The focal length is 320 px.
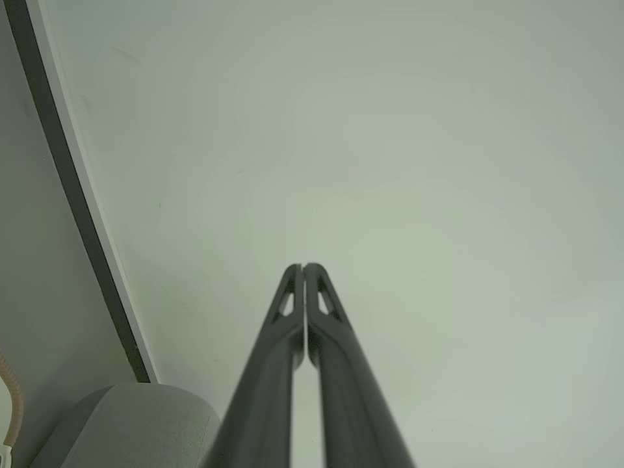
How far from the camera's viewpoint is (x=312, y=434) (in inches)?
37.87

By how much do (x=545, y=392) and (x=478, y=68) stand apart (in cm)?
96.9

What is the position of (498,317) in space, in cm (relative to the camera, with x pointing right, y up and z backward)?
(47.4, -21.4, -80.8)

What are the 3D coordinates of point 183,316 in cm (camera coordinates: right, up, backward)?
(-33.5, -21.5, -79.5)

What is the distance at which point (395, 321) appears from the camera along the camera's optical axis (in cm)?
81.1

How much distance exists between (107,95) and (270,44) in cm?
31.0

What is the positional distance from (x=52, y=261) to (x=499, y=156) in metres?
0.910

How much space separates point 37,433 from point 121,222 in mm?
446

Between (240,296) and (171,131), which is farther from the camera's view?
(240,296)

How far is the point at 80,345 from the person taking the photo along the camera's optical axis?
0.673 m

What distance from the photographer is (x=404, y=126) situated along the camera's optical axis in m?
0.598

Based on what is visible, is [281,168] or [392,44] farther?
[281,168]

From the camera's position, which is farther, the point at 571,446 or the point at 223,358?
the point at 571,446

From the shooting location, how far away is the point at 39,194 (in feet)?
1.869

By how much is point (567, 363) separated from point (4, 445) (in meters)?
1.247

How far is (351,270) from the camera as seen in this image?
0.740 metres

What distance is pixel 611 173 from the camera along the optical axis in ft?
2.097

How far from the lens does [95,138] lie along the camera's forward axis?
1.933 ft

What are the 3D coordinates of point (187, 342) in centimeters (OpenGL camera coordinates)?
(-34.4, -30.2, -83.9)

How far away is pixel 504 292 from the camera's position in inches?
30.40

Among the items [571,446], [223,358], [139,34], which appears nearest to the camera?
[139,34]

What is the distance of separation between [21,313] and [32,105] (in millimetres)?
383

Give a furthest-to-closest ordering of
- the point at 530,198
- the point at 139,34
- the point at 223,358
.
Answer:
the point at 223,358 → the point at 530,198 → the point at 139,34
